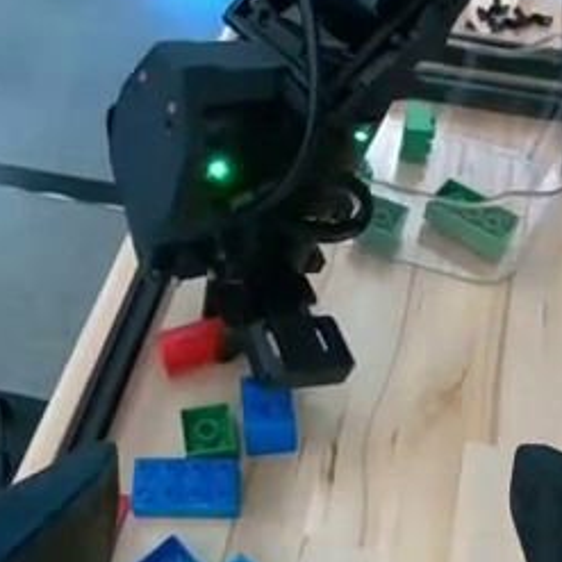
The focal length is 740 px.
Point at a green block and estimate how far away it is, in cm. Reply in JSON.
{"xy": [478, 226], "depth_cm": 53.9}
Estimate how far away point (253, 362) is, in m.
0.394
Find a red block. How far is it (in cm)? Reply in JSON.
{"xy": [189, 344], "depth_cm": 49.3}
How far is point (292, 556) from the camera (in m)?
0.438
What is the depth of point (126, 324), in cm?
51.3
